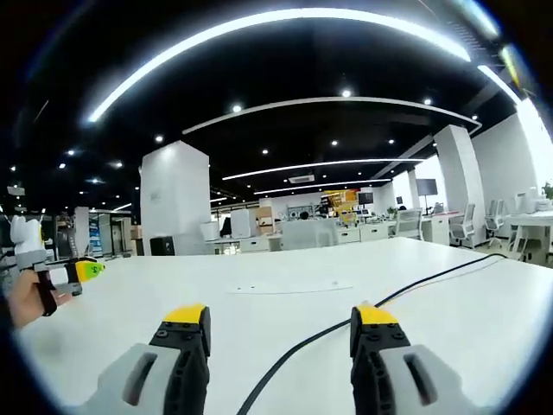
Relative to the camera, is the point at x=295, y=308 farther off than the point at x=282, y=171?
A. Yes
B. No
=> B
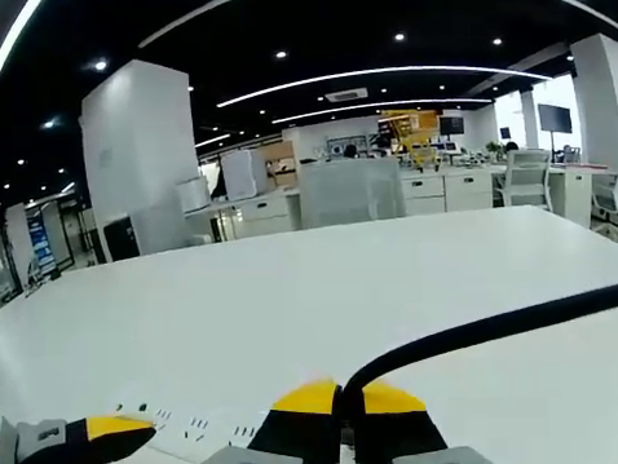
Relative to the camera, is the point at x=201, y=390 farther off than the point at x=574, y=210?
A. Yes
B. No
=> B
